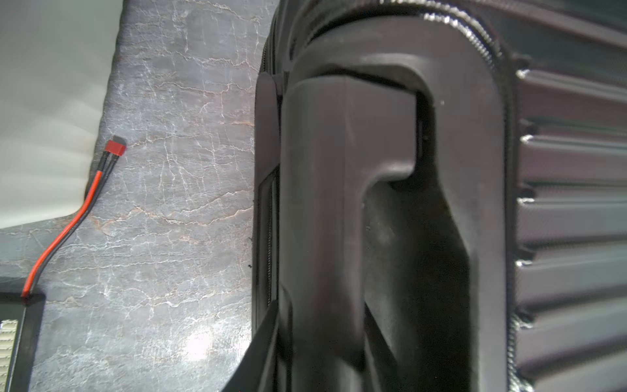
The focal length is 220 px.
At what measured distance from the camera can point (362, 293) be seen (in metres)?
0.07

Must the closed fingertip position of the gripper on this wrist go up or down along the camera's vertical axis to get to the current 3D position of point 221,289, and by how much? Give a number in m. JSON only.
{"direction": "down", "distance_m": 0.053}

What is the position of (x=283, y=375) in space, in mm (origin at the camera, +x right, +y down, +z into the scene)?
(-10, 56, 71)

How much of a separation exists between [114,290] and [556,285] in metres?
0.33

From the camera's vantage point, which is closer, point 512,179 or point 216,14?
point 512,179

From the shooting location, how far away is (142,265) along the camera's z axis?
0.23m

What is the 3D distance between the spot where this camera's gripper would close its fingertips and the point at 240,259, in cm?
18.0

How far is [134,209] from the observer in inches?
8.82

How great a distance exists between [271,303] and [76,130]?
8.45 inches

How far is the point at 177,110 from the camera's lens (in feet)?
0.77

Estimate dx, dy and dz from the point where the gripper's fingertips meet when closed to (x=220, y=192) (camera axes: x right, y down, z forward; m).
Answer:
(-0.106, -0.050, 0.151)

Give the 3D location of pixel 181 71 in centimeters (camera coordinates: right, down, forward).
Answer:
(-14.4, -12.1, 23.6)

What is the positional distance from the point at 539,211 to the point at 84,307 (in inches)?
13.77

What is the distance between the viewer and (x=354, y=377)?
0.07m

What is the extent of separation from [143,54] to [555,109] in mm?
320

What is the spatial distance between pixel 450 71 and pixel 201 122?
24.3 centimetres

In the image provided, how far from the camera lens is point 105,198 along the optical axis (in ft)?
0.71

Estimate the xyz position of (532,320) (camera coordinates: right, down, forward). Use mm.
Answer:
(82, 46, 83)

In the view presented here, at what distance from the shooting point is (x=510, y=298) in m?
0.08

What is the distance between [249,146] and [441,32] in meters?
0.22

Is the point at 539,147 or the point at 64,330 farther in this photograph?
the point at 64,330

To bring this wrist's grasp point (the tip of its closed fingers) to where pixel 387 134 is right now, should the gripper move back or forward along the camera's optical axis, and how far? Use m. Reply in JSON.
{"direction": "back", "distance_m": 0.027}

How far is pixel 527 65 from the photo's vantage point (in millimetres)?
75

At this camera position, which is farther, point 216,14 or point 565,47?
point 216,14

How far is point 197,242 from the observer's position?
0.787 feet
